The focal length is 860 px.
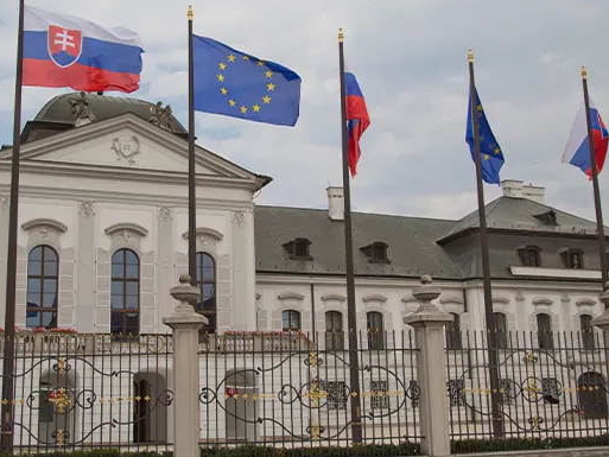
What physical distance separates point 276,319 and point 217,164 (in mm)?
7858

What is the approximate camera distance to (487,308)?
19015 mm

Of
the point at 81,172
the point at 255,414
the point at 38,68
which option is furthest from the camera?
the point at 81,172

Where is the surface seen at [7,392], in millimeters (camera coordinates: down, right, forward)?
(2469, -4464, 12669)

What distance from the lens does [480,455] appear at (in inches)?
484

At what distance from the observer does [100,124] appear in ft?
92.6

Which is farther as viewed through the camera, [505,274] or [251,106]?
[505,274]

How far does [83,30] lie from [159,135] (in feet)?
38.7

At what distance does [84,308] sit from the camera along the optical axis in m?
27.0

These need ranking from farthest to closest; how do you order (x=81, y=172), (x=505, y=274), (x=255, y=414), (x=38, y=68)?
(x=505, y=274) > (x=81, y=172) > (x=38, y=68) > (x=255, y=414)

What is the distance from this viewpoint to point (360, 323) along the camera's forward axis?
119ft

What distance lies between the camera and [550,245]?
40.4 meters

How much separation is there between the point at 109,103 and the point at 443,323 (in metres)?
22.3

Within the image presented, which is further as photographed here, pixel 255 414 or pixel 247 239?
pixel 247 239

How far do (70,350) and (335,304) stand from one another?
14540mm

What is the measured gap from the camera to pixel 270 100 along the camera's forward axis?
60.2 ft

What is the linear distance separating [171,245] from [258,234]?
29.4ft

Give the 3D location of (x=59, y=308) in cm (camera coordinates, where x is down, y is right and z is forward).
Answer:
(251, -770, 2663)

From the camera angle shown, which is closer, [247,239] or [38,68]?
[38,68]

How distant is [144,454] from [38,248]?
16832mm

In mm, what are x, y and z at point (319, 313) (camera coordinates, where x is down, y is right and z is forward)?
(3524, 626, 35609)

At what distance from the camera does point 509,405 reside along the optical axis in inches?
530

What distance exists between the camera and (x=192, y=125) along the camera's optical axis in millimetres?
18232
